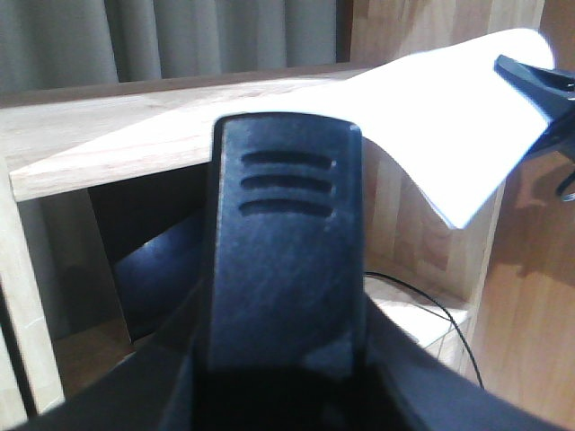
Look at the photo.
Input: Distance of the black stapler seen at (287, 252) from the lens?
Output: 0.089 m
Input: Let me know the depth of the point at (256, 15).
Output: 0.691 m
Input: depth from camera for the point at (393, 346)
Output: 0.079 m
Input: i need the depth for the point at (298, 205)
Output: 0.092 m
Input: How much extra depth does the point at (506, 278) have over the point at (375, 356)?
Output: 0.578 m
